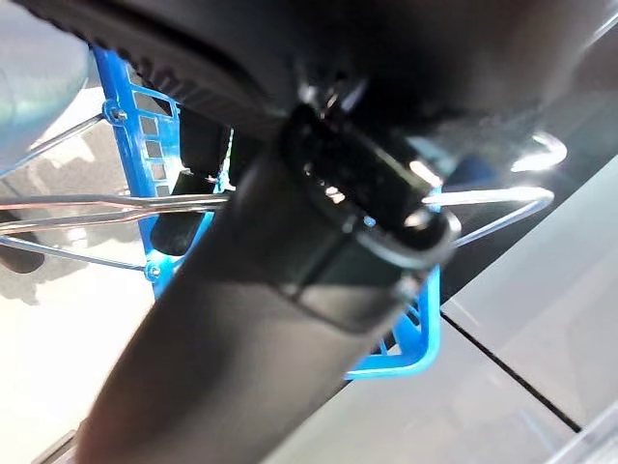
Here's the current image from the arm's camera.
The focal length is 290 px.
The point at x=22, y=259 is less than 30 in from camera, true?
yes
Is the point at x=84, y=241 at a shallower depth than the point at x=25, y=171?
no
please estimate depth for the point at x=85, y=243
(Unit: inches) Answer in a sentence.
The camera depth at the point at x=85, y=243 is 18.7 in.
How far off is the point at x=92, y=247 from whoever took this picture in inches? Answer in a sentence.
In camera coordinates, the point at x=92, y=247 has a depth of 18.9 in.
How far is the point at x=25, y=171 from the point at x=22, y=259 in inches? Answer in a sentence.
The distance of the point at x=25, y=171 from the point at x=22, y=259 is about 5.5 in.
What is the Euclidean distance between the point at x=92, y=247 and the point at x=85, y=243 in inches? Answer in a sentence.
The straight-line distance between the point at x=92, y=247 and the point at x=85, y=243 is 0.5 in.
